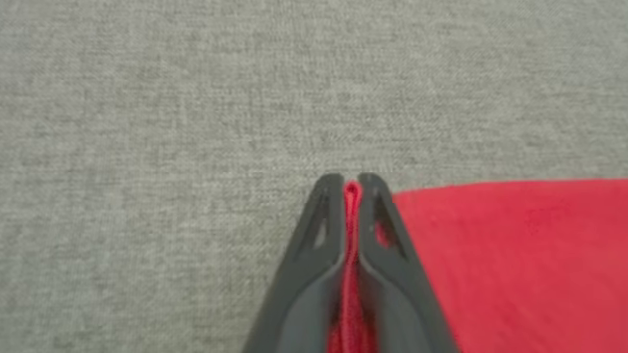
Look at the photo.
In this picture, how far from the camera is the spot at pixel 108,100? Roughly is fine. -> Approximately 0.11 m
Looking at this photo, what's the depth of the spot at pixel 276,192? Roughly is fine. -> Approximately 0.11 m
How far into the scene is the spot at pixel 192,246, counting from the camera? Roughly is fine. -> Approximately 0.10 m
